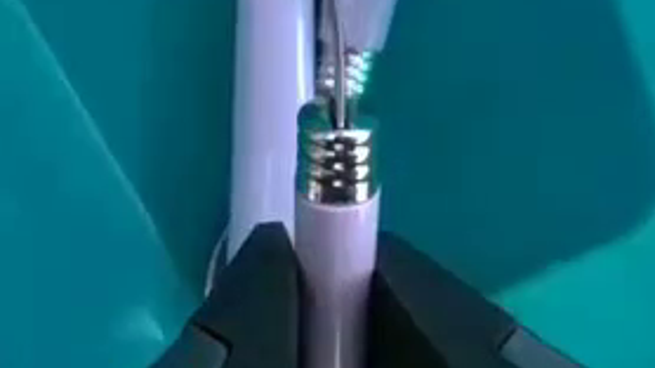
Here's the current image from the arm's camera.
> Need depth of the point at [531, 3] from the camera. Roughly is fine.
0.16 m.
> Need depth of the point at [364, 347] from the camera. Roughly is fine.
0.09 m.
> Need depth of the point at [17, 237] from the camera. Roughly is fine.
0.16 m.
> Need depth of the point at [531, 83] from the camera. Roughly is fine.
0.17 m.
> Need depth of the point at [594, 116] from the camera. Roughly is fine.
0.17 m.
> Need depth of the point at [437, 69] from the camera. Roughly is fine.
0.16 m.
